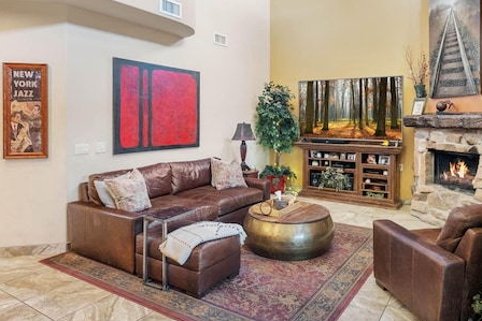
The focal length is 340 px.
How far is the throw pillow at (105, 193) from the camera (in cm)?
370.3
